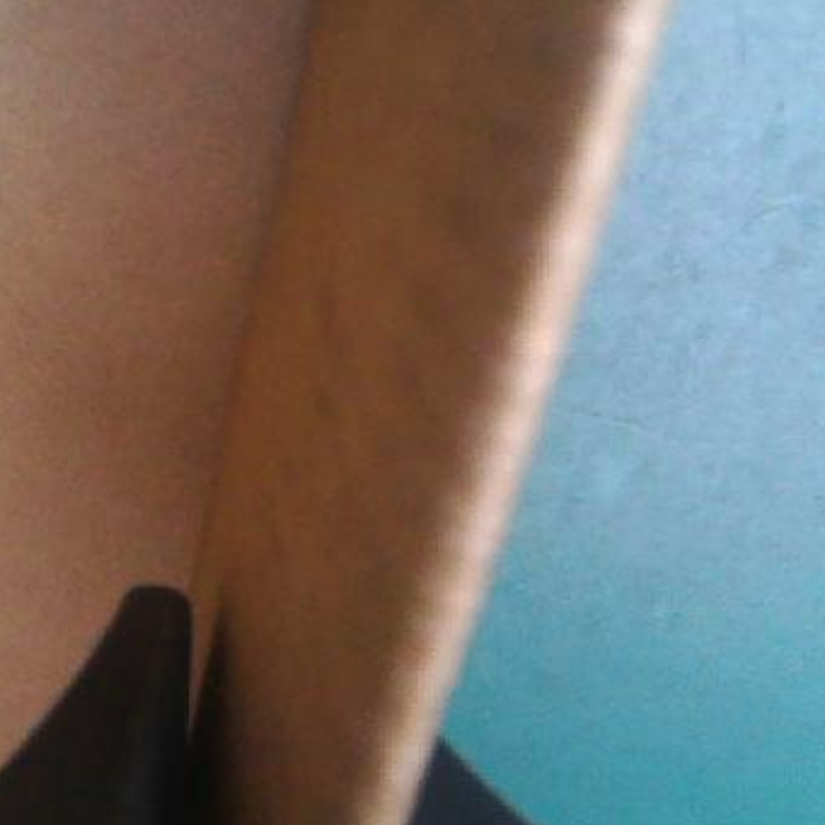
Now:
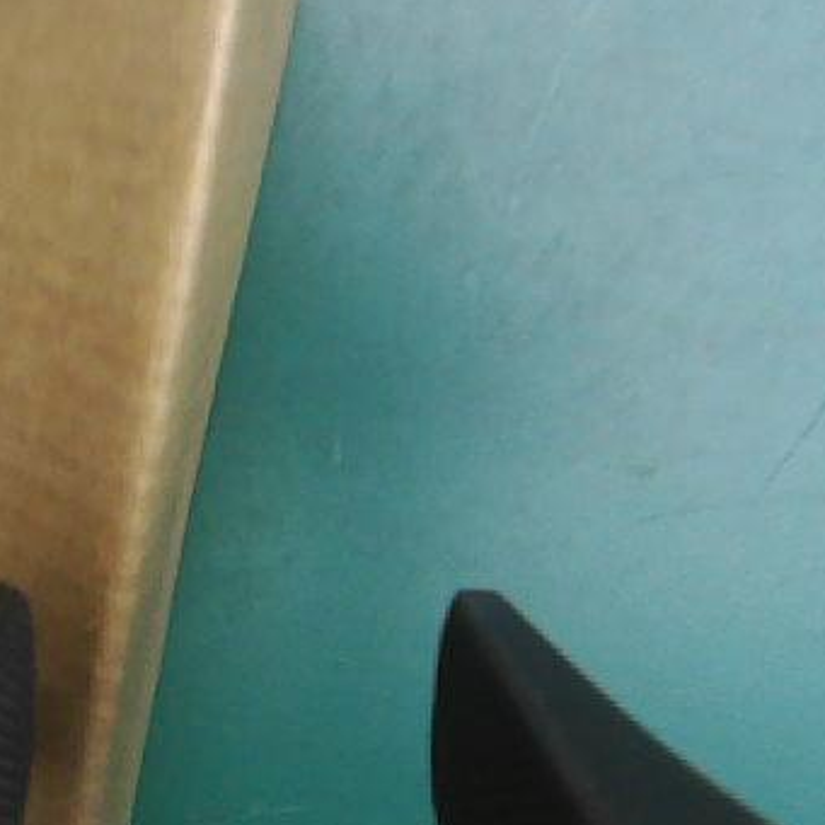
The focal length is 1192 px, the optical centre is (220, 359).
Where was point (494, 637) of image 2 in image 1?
on the gripper
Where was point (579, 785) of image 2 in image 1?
on the gripper
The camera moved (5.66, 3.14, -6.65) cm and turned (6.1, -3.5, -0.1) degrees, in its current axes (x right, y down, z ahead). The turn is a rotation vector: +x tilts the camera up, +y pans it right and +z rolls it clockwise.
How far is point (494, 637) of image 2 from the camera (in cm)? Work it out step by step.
Match in image 1: it moves with the camera, so can't triangulate
Estimated depth ≈ 10.6 cm
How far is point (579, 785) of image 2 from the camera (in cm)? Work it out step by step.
Match in image 1: it moves with the camera, so can't triangulate
Estimated depth ≈ 8.3 cm
